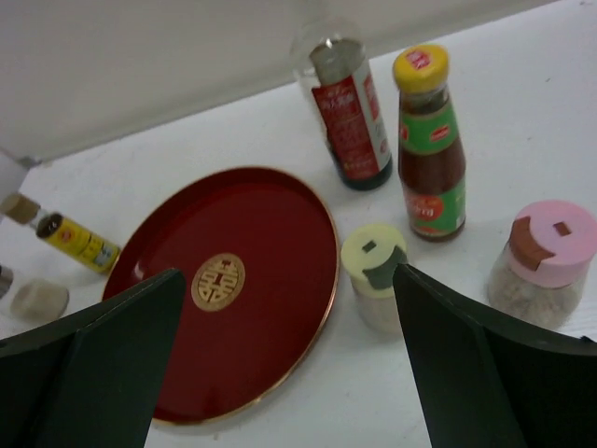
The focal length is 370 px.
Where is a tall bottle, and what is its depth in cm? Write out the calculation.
Position in the image: (330, 63)
Edges: (308, 101), (373, 84)
Size in the image = √((373 - 308)² + (101 - 84)²) = 67 px
Actual size ≈ 5.9 cm
Depth = focal length · actual size / size in the image = 370 · 5.9 / 67 = 32.6 cm
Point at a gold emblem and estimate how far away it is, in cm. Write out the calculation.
Position in the image: (218, 280)
Edges: (196, 304), (240, 260)
Size in the image = √((240 - 196)² + (304 - 260)²) = 62 px
Actual size ≈ 7.0 cm
Depth = focal length · actual size / size in the image = 370 · 7.0 / 62 = 41.8 cm
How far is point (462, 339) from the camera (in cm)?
8.6
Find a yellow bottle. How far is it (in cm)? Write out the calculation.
Position in the image: (54, 229)
Edges: (51, 245), (66, 217)
Size in the image = √((66 - 51)² + (245 - 217)²) = 32 px
Actual size ≈ 3.7 cm
Depth = focal length · actual size / size in the image = 370 · 3.7 / 32 = 42.8 cm
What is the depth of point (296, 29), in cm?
54.5
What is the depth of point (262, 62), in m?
0.592
